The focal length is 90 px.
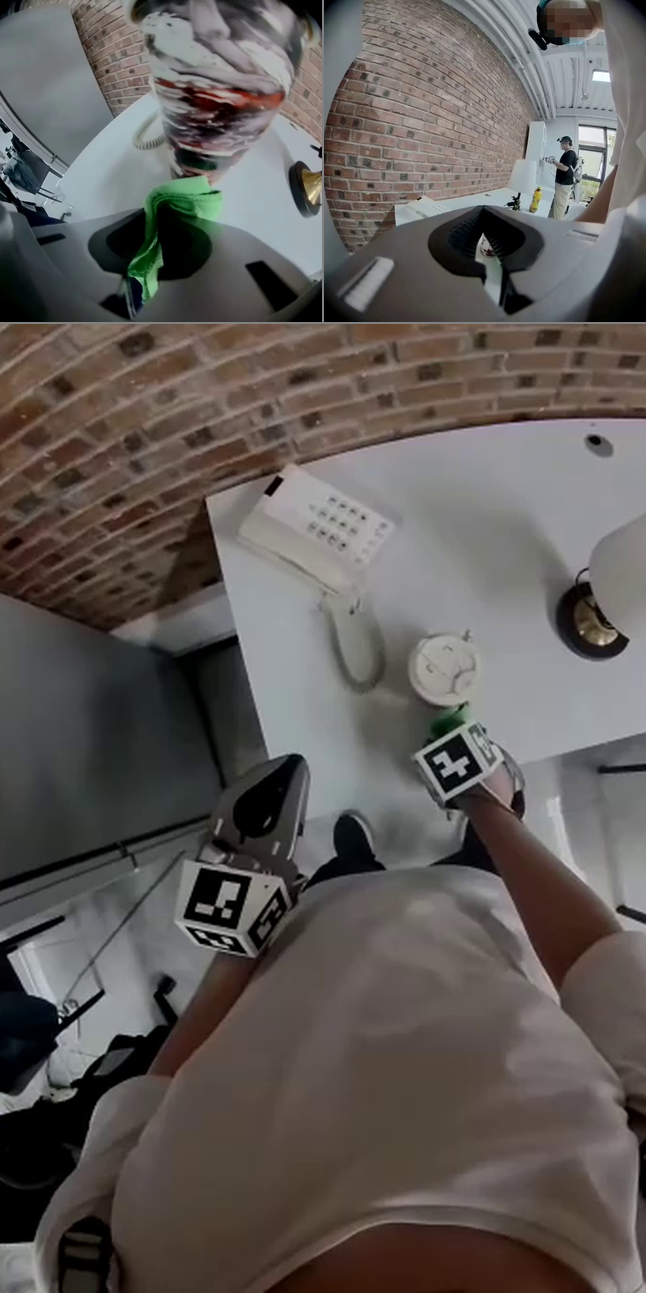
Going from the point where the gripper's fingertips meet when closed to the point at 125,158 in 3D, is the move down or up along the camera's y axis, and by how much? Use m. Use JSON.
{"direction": "up", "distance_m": 0.058}

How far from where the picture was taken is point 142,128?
0.23m

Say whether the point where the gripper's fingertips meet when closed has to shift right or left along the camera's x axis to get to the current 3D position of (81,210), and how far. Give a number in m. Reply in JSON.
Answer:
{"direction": "left", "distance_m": 0.133}

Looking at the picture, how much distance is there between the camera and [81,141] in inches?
19.01

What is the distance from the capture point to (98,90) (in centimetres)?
47.7

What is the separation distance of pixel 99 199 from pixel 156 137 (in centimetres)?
16.5

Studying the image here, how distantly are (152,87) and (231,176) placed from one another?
0.39 metres

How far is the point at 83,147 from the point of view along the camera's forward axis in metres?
0.51

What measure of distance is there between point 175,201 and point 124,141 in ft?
0.60

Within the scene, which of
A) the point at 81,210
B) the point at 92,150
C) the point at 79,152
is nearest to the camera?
the point at 81,210

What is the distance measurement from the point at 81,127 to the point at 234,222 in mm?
756

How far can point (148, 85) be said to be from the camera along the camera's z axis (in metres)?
0.46

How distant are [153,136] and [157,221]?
0.566 feet

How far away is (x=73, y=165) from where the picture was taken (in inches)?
7.65

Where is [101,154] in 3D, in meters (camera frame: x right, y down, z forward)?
(-0.143, -0.014, 0.201)

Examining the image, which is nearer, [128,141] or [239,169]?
[239,169]

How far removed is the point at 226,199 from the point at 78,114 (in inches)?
28.99

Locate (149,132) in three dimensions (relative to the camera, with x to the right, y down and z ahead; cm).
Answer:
(-2.8, -7.0, 22.4)

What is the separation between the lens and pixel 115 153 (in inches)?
7.80

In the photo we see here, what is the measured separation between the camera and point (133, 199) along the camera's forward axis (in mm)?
138

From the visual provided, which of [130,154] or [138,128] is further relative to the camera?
[138,128]

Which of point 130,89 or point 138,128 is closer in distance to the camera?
point 138,128

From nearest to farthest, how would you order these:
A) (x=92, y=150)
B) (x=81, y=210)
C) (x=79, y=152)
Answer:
(x=81, y=210)
(x=92, y=150)
(x=79, y=152)

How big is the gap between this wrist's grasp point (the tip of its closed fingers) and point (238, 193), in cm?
14.3

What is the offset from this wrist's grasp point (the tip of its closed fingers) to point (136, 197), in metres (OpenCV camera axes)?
(-0.023, 0.004, 0.034)

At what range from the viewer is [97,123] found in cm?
56.0

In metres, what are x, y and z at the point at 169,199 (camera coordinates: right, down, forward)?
(0.011, 0.044, 0.103)
